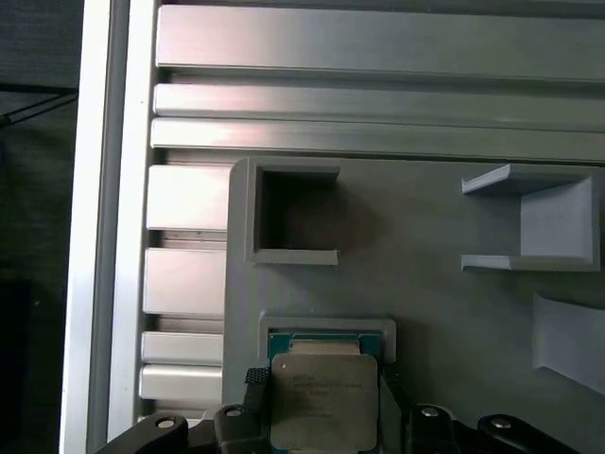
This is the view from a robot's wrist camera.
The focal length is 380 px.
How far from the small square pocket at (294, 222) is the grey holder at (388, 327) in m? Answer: 0.062
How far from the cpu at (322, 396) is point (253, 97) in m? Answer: 0.138
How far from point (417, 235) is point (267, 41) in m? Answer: 0.118
